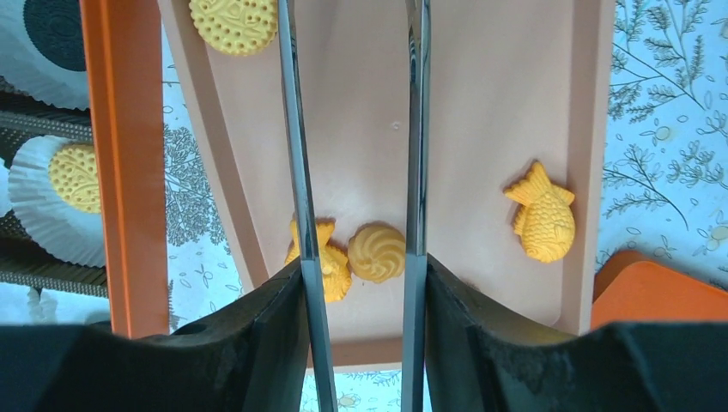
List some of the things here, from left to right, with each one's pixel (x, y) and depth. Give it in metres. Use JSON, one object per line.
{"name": "white paper cupcake liner", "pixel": [5, 205], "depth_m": 0.248}
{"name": "white paper cupcake liner", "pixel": [22, 65], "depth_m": 0.218}
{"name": "dark woven basket", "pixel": [22, 118], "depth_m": 0.202}
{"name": "white paper cupcake liner", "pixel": [70, 234], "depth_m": 0.259}
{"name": "yellow swirl pastry", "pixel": [72, 172], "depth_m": 0.239}
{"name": "orange plastic object", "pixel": [123, 42], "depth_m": 0.189}
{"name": "yellow fish-shaped pastry", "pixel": [324, 230], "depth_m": 0.242}
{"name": "yellow swirl pastry", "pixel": [336, 275], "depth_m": 0.246}
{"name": "yellow swirl pastry", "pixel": [377, 253], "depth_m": 0.242}
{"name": "beige tray", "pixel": [514, 83], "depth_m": 0.216}
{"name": "yellow fish-shaped pastry", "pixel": [545, 223], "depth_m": 0.227}
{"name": "orange plastic object", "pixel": [631, 287], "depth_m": 0.278}

